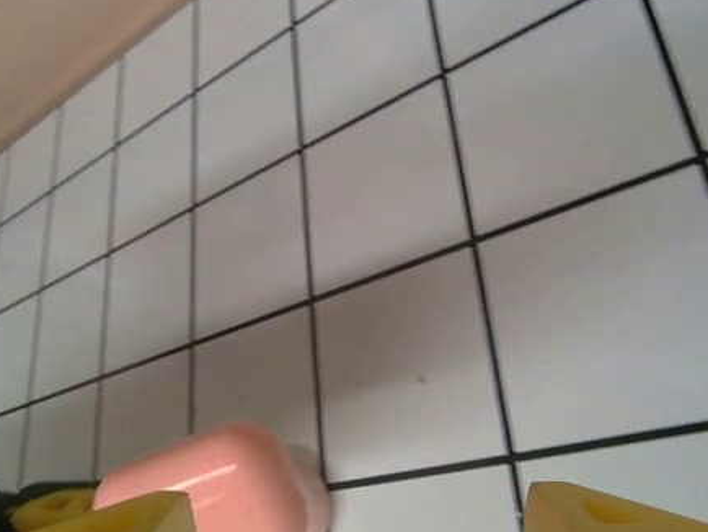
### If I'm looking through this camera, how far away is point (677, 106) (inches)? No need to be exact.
10

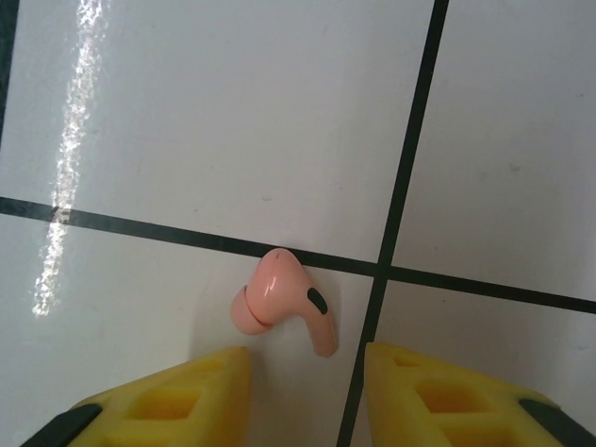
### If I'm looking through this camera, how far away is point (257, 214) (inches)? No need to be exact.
4

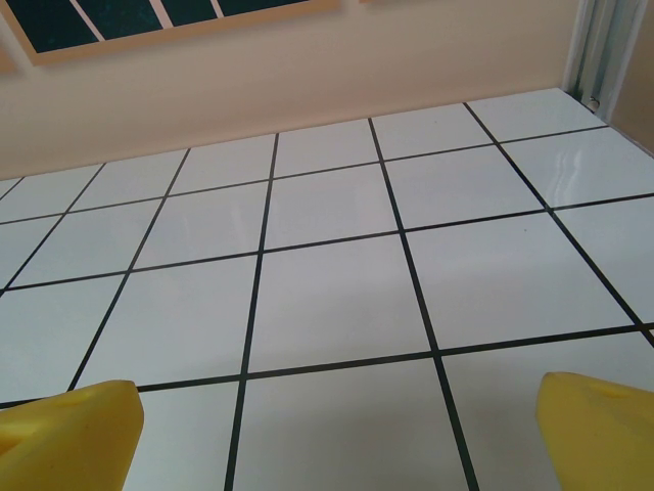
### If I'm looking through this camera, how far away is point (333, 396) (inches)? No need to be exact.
8

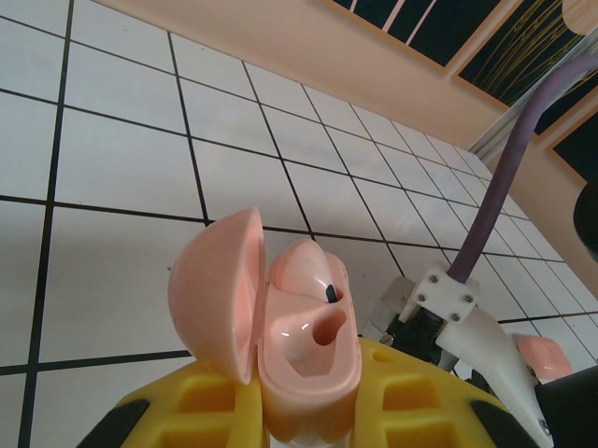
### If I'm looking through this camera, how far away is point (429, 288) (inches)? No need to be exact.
6

